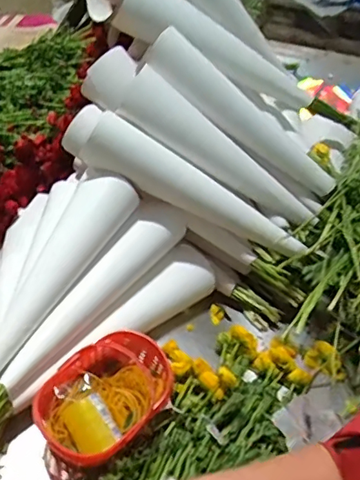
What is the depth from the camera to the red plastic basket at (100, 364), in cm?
73.5
